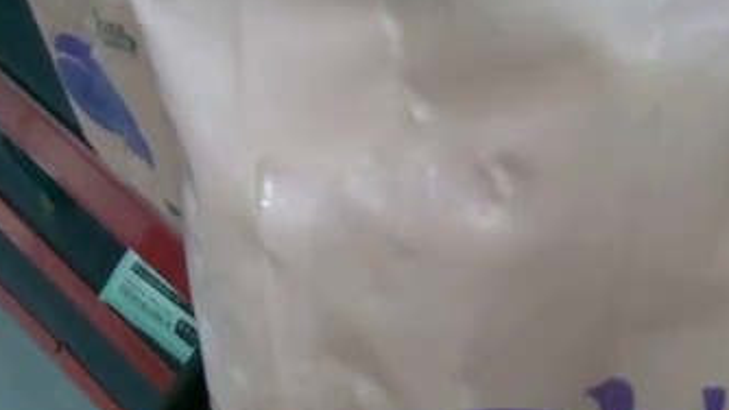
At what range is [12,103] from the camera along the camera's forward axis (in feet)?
1.93

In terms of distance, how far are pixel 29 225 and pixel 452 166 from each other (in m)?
0.99

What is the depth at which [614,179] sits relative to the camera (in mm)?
56

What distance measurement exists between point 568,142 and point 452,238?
1.2 cm

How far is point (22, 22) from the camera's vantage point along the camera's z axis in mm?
603

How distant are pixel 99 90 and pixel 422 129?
382mm

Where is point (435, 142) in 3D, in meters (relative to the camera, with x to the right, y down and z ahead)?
(0.006, -0.005, 0.059)

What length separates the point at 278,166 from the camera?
0.06 m

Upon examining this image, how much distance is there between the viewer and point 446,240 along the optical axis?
5.9 cm

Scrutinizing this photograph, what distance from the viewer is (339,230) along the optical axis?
0.06m

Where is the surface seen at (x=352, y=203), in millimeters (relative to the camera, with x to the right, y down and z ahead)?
(-1, 0, 61)

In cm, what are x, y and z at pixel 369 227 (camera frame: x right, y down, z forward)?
(0.1, 0.2, 6.1)

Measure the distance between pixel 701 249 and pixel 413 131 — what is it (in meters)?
0.03

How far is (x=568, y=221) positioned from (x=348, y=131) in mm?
19

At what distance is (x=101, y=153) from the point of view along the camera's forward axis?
486 mm

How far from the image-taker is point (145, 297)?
86.2cm

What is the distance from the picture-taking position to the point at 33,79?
583 millimetres
